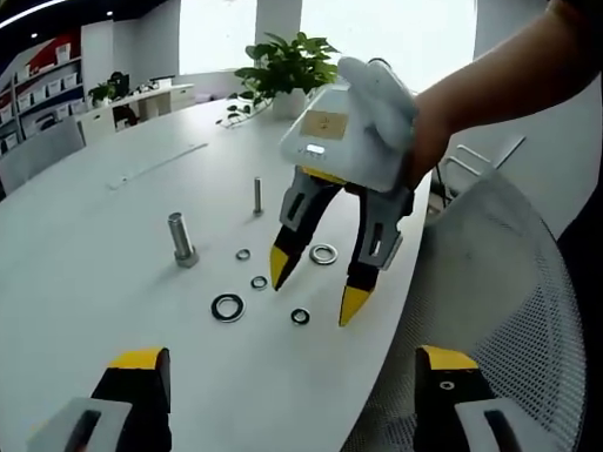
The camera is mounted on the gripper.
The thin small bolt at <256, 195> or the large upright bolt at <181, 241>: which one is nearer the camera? the large upright bolt
